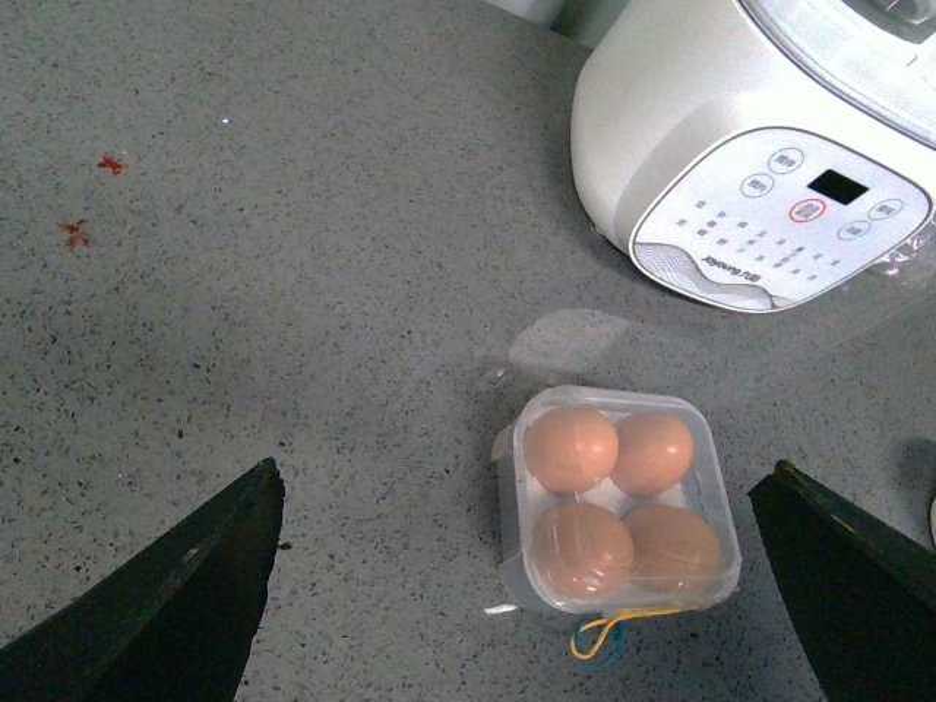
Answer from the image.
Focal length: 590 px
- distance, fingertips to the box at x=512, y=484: 180 millimeters
